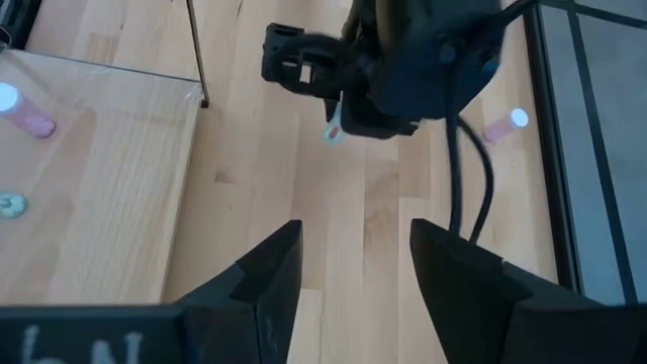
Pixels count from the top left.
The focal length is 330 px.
* **point 570,77 depth (from camera):** 176.4 cm
* **point 294,176 camera depth:** 41.6 cm
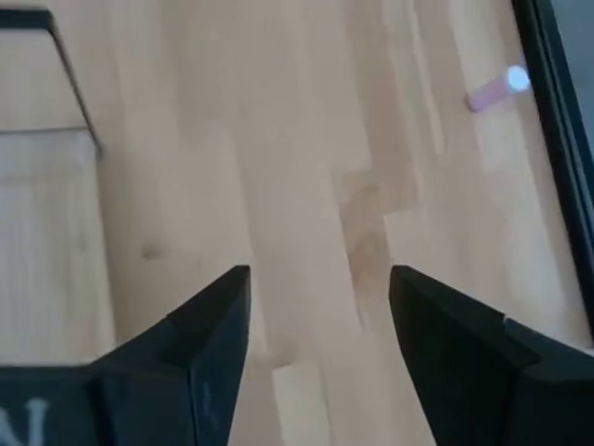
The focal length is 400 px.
* **point 400,319 depth (from camera):** 10.0 cm
* **point 349,271 camera depth:** 40.0 cm
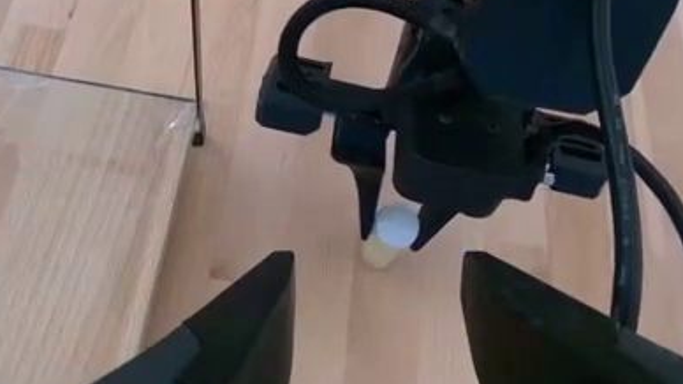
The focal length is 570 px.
* **point 152,377 depth (from camera):** 6.1 cm
* **point 368,369 camera depth:** 36.5 cm
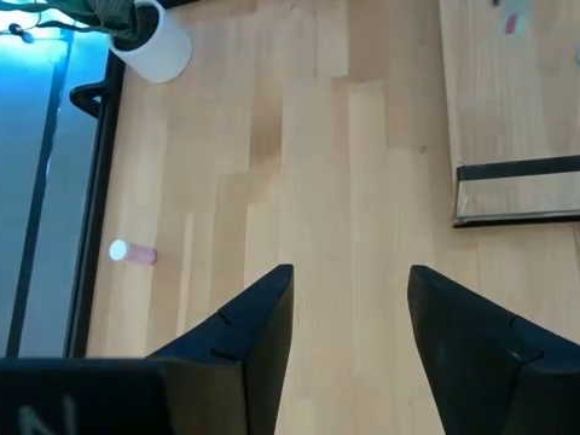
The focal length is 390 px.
* **point 417,127 depth (from camera):** 47.5 cm
* **point 355,161 camera depth:** 49.2 cm
